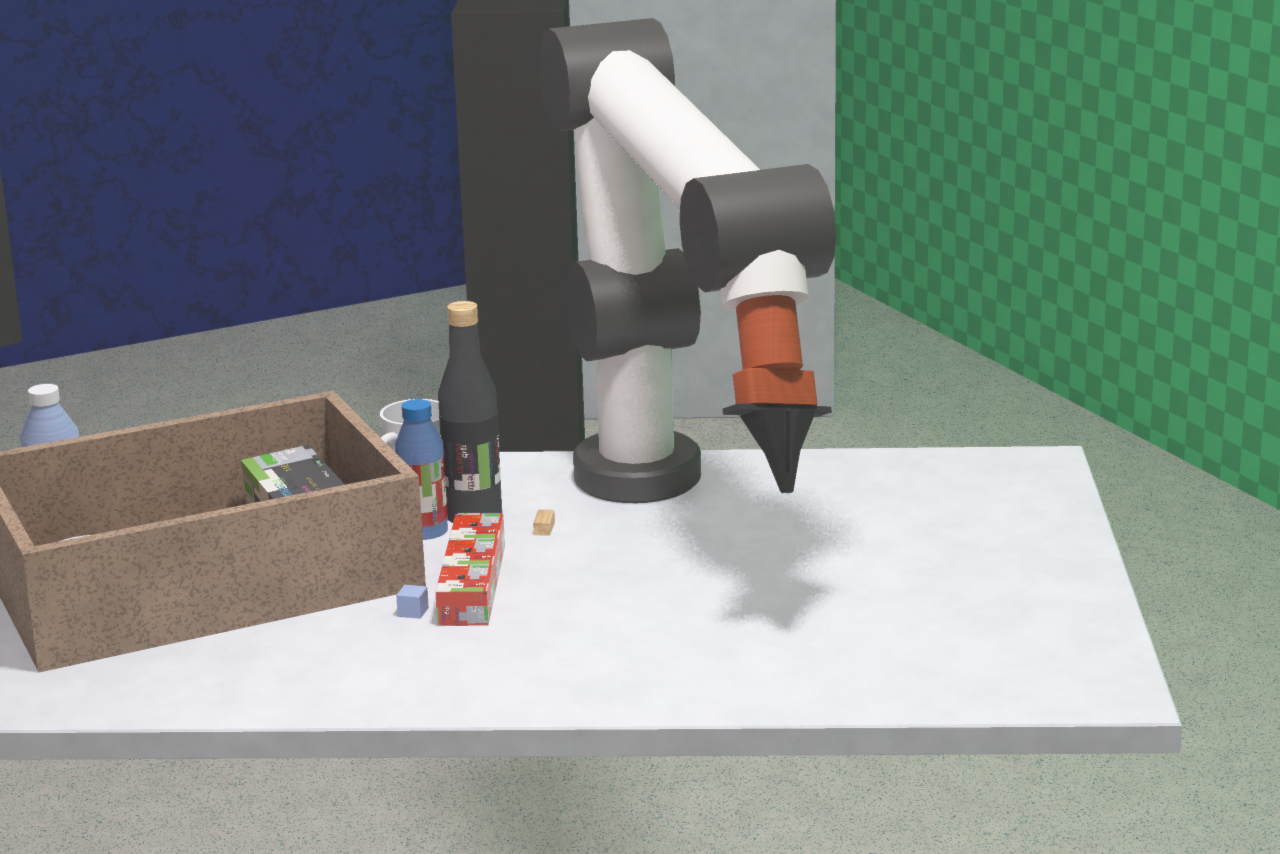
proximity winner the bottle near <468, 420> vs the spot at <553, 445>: bottle near <468, 420>
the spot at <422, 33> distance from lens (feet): 19.5
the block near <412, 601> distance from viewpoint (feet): 7.6
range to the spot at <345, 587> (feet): 7.6
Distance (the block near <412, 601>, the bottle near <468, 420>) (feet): 0.8
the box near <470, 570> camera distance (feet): 7.6
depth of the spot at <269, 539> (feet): 7.5
